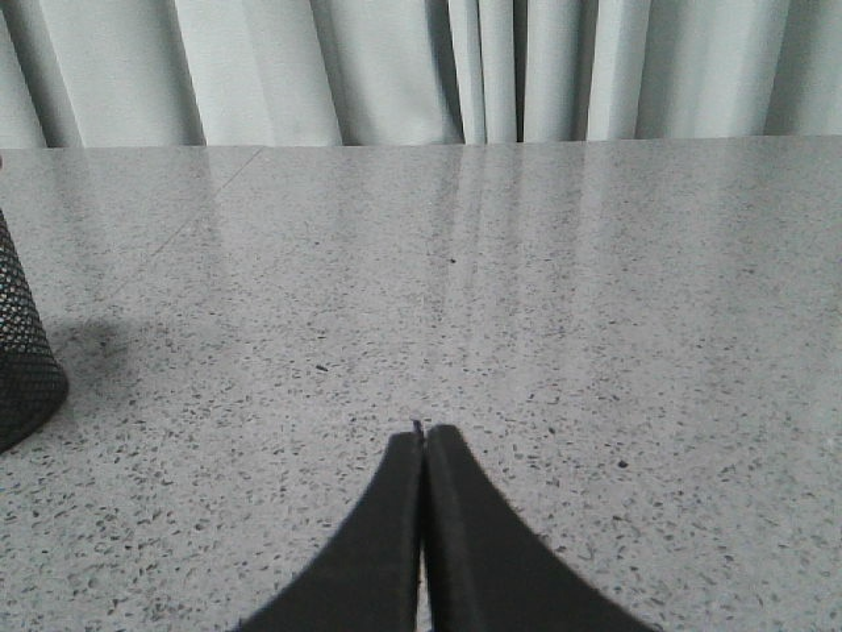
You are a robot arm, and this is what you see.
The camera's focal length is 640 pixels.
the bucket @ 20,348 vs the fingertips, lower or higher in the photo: higher
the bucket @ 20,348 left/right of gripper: left
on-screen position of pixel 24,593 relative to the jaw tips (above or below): below
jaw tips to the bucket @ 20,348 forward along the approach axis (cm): 12.3
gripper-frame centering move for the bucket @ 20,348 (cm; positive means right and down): (-14.9, 2.9)
